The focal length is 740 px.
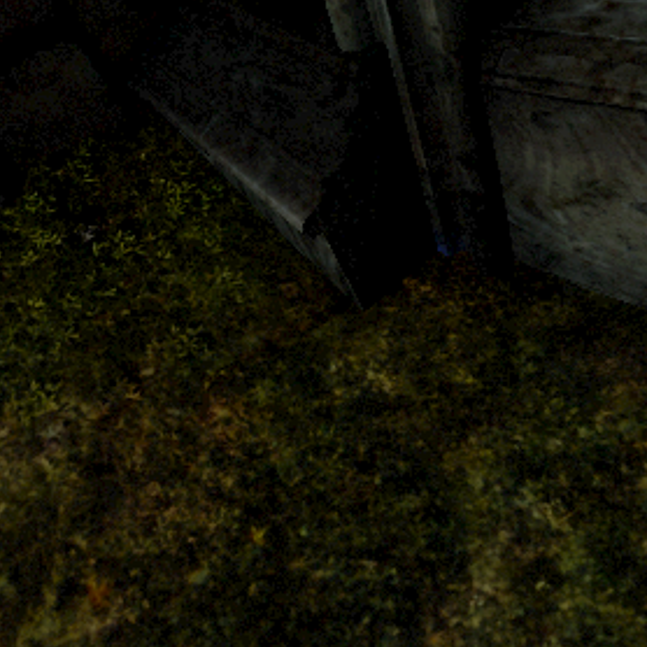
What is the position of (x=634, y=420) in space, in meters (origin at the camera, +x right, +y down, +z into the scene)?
(0.54, 0.16, 1.33)

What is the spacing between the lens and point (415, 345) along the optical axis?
1.53 m

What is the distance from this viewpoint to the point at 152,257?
179 centimetres

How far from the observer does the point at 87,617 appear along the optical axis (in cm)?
134

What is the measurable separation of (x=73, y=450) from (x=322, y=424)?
50cm

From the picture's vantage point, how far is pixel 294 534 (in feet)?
4.43

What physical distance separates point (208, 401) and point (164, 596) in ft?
1.25

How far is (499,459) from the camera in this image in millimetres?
1346

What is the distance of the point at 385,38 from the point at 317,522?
864 mm

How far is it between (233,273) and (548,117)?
32.2 inches

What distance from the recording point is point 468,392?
145 centimetres

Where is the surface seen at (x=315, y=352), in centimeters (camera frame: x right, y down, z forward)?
(-2, 5, 157)

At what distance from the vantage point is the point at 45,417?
1570 millimetres

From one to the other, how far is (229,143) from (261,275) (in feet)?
1.04

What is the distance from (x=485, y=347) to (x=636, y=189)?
432 millimetres

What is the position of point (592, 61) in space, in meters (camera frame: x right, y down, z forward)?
(0.42, -0.41, 1.12)

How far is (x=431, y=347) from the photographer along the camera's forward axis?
1.52 meters

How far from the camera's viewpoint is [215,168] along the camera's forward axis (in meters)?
1.95
